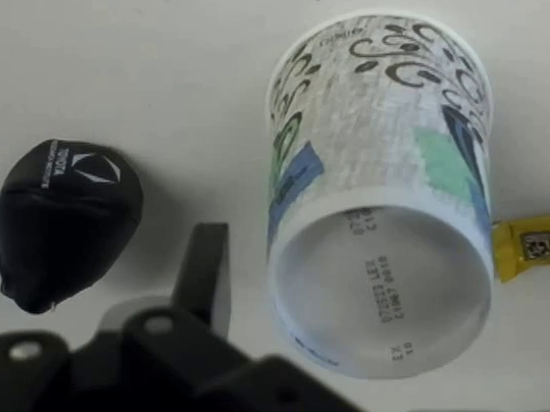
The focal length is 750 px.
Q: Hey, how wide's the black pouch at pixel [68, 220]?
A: 5.1 cm
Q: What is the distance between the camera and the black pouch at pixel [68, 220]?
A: 27.3 cm
